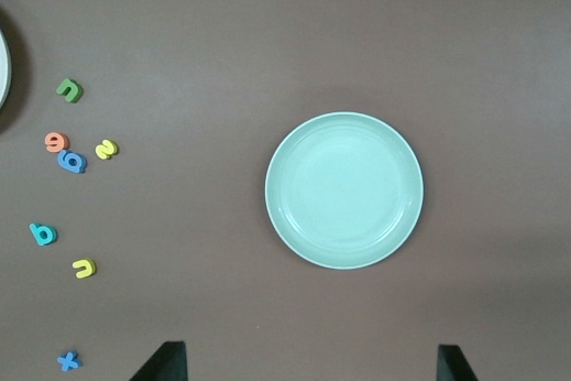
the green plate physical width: 0.199 metres
